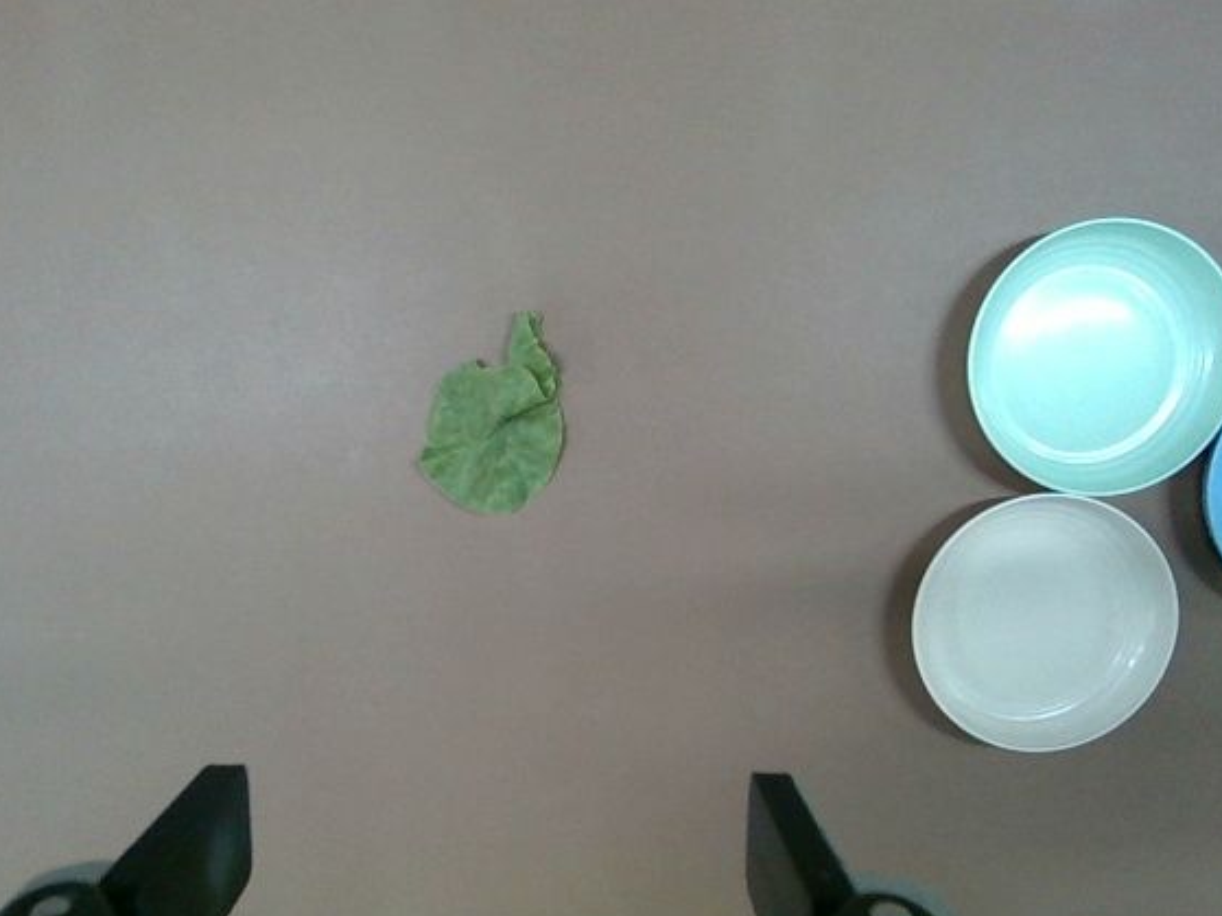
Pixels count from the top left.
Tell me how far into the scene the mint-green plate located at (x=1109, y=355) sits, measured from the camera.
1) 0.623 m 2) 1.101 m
1)
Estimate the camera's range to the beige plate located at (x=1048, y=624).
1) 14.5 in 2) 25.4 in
2)
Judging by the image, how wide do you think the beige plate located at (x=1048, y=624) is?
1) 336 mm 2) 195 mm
2)
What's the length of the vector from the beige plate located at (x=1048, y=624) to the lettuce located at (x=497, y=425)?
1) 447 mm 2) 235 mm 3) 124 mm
1)
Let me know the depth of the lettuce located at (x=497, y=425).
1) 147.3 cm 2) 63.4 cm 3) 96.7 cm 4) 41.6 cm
2)
